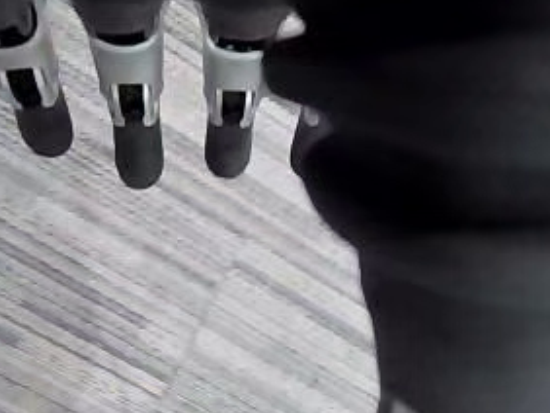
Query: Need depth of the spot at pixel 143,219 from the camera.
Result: 57.1 cm
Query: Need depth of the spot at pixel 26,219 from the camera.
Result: 53.0 cm
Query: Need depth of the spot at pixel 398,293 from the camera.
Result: 8.3 cm
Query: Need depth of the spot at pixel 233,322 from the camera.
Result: 58.9 cm
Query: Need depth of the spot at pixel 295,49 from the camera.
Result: 8.2 cm
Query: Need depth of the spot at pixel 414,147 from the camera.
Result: 7.1 cm
